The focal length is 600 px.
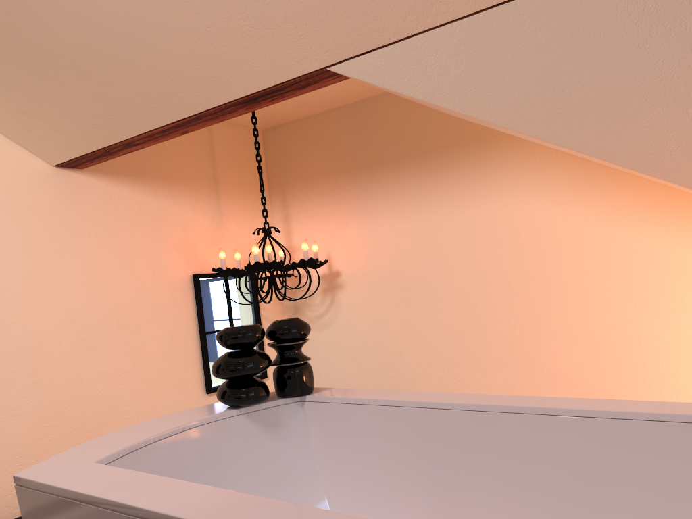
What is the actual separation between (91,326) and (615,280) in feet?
7.52

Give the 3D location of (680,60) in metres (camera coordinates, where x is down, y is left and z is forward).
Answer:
(-0.50, -0.74, 1.33)

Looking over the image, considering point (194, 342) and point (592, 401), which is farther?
point (194, 342)

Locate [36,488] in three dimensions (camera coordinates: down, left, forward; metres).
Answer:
(0.35, 0.53, 1.03)

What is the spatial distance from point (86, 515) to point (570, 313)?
2234 millimetres

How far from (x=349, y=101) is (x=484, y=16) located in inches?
74.4

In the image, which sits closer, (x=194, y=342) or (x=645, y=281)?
(x=645, y=281)

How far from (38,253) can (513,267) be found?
209 centimetres

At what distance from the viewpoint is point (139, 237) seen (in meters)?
2.91

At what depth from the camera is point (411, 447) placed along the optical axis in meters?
1.40

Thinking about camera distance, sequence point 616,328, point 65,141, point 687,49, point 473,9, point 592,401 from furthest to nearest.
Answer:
1. point 616,328
2. point 65,141
3. point 473,9
4. point 687,49
5. point 592,401

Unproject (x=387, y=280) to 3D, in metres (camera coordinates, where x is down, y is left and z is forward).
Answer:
(-0.02, -0.22, 3.22)

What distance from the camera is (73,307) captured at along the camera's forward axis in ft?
8.58

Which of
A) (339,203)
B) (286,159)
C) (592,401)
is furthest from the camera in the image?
(286,159)

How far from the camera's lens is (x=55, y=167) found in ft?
8.56

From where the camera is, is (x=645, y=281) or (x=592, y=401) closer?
(x=592, y=401)

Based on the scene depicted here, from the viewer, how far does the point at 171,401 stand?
2.99 m

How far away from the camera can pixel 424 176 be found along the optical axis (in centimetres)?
305

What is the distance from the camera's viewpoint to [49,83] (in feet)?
6.77

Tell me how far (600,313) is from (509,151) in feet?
2.75

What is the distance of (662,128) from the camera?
1443mm

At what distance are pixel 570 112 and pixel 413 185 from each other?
1.60 m

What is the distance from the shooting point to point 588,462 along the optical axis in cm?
117
